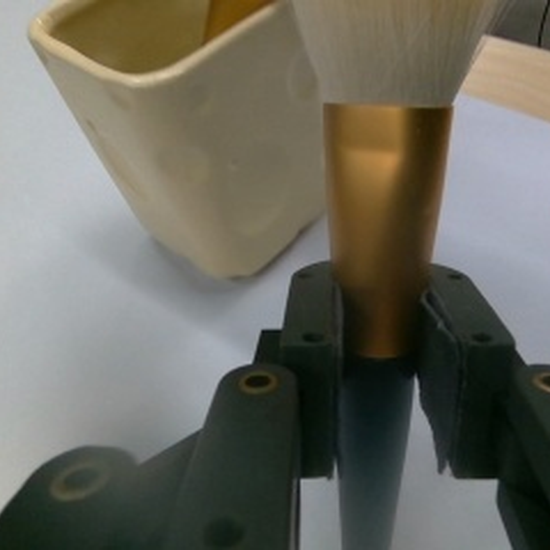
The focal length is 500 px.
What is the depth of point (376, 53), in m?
0.064
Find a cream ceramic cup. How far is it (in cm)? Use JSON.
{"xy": [198, 113], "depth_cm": 15.7}
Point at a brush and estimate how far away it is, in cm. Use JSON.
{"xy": [390, 49], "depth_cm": 6.3}
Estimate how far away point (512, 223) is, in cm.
23.6
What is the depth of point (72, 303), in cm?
23.6
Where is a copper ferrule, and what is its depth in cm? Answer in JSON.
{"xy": [383, 138], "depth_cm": 6.8}
